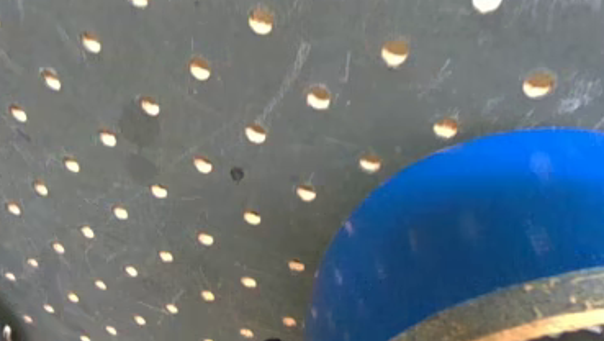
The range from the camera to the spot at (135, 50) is 4.6 inches.
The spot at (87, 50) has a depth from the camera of 4.8 inches.
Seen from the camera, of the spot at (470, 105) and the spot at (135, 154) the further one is the spot at (135, 154).
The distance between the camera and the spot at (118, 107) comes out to 5.1 inches.
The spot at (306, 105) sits 4.5 inches from the camera.
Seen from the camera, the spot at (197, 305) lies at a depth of 6.6 inches.
